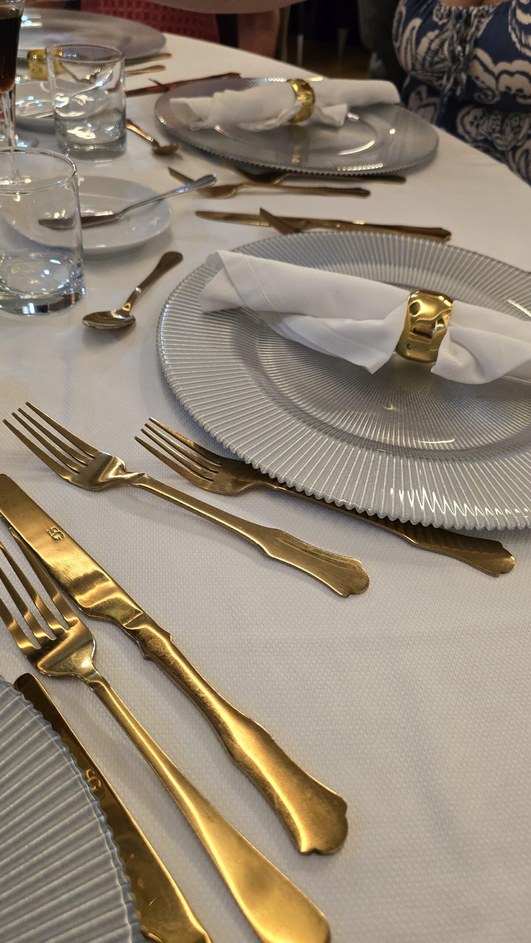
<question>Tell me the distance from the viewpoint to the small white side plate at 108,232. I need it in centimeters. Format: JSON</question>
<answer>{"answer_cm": 82.2}</answer>
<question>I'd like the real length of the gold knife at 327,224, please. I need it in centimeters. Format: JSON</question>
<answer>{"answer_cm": 24.2}</answer>
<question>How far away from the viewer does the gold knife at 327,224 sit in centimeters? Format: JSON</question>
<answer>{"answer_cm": 88.4}</answer>
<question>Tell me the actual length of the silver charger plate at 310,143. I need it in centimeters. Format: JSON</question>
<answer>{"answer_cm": 30.1}</answer>
